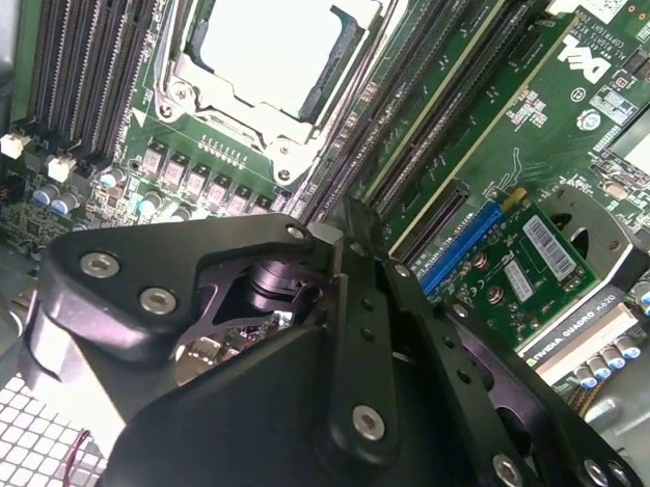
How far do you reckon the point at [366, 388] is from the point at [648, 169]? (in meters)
Approximately 0.158 meters.
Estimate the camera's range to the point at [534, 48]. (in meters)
Approximately 0.130 meters.
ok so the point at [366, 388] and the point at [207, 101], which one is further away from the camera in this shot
The point at [207, 101].
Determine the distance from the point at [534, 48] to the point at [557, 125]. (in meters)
Approximately 0.043 meters.
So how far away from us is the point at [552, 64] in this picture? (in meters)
Approximately 0.150 meters.
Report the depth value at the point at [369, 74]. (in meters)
Approximately 0.155 meters.
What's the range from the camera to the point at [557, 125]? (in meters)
Approximately 0.161 meters.
